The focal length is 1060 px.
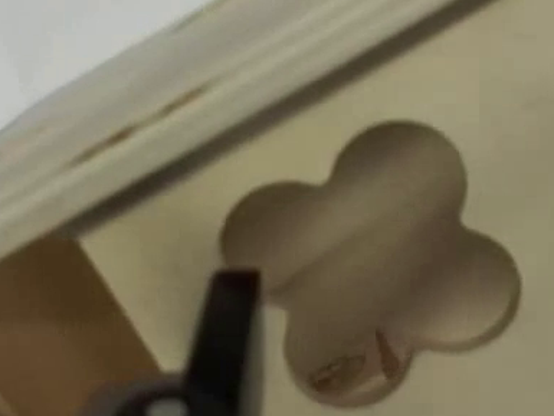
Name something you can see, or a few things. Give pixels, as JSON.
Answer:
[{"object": "box", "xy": [269, 19]}]

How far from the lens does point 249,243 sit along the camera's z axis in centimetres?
17.1

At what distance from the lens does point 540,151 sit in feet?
0.510

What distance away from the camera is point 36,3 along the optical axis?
273mm

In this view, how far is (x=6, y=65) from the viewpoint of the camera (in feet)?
0.910
